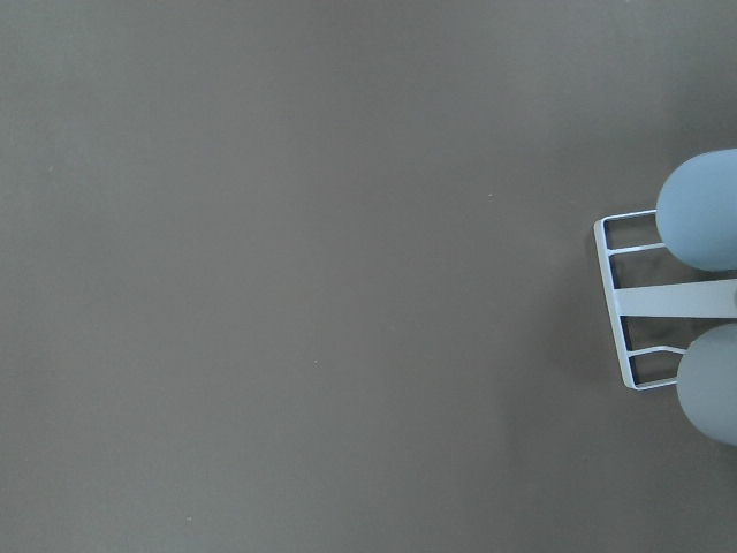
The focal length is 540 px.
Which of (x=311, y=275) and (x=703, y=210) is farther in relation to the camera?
(x=311, y=275)

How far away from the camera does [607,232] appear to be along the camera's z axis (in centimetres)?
41.7

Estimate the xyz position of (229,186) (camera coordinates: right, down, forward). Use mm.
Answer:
(-110, -74, 423)

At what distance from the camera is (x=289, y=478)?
408 millimetres

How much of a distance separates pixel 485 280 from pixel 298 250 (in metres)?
0.15

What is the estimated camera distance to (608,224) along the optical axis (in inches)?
16.44

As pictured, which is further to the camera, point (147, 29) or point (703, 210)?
point (147, 29)

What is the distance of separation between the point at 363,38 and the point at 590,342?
0.30 m

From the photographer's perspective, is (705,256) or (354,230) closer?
(705,256)

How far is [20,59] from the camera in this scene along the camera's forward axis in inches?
16.94

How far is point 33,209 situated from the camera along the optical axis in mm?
423

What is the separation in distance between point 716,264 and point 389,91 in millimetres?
260

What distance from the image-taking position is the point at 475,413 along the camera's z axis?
410mm

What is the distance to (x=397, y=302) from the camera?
416mm

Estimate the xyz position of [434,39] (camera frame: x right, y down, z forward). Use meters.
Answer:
(0.052, -0.192, 0.428)

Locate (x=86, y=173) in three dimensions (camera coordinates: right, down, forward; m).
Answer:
(-0.224, -0.084, 0.424)

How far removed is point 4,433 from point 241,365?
0.627 feet

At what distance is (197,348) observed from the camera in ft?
1.36

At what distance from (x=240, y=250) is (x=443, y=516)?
257 millimetres

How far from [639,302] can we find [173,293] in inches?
13.54

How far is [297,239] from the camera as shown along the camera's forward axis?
0.42 meters
